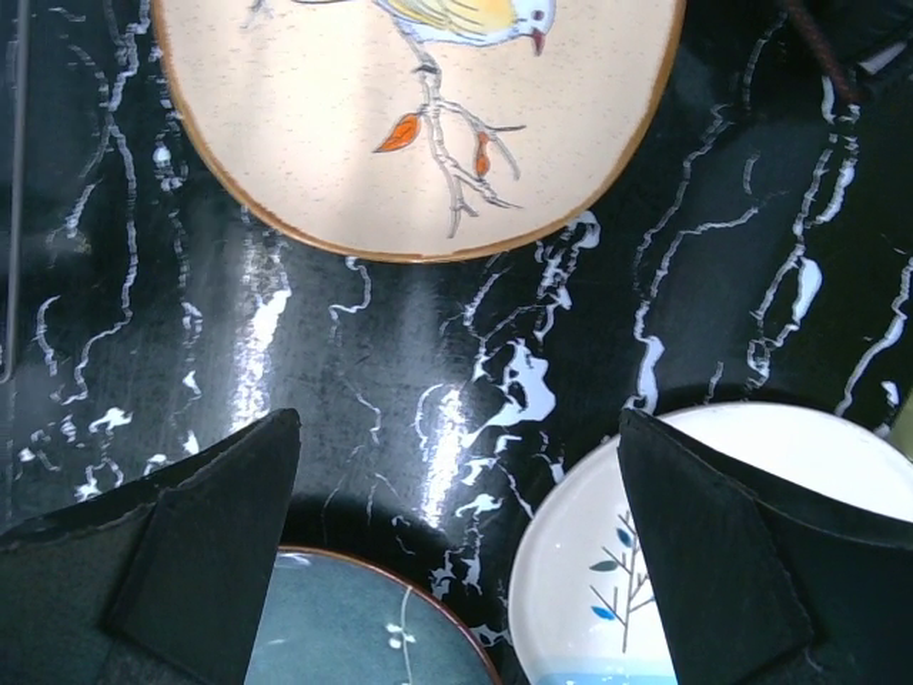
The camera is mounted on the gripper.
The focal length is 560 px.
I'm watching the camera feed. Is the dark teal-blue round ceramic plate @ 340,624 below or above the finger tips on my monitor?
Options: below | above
below

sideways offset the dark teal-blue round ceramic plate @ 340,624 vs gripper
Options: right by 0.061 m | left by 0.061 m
left by 0.061 m

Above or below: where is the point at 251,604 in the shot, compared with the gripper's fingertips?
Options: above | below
below

